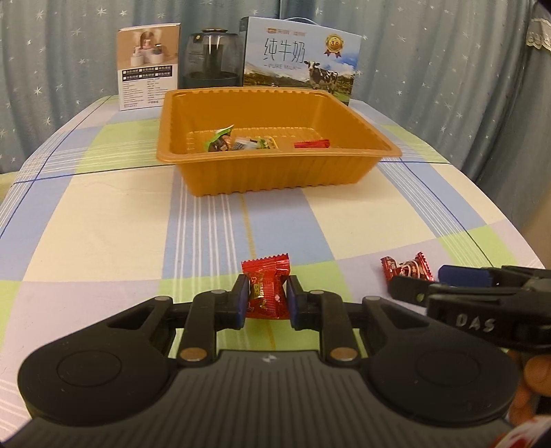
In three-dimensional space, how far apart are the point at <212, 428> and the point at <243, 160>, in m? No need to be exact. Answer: 0.22 m
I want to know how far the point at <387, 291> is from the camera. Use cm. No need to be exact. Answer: 20 cm
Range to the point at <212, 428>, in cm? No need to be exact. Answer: 4 cm
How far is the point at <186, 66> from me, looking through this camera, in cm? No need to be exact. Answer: 45 cm
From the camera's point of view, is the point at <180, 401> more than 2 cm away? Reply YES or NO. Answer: YES
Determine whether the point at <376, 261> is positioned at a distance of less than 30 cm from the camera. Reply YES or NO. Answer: YES
